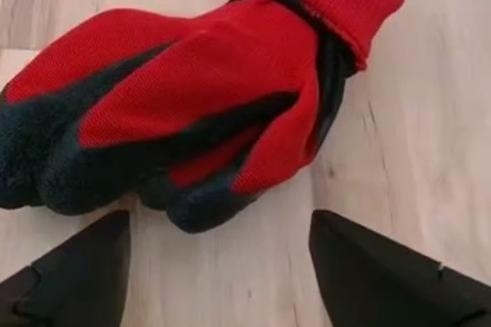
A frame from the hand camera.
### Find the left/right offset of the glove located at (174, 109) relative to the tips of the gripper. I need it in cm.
1.3 to the left

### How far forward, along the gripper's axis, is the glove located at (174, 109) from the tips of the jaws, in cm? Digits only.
2.5

